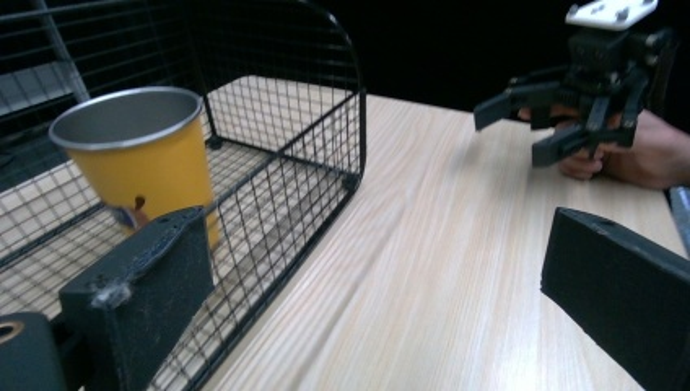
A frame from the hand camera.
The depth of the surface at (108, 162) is 19.1 centimetres.
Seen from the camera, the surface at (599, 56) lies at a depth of 29.0 centimetres.
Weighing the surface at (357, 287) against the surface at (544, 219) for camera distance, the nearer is the surface at (357, 287).
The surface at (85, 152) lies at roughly 18.7 centimetres from the camera.
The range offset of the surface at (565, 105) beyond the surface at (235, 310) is 9.7 centimetres.
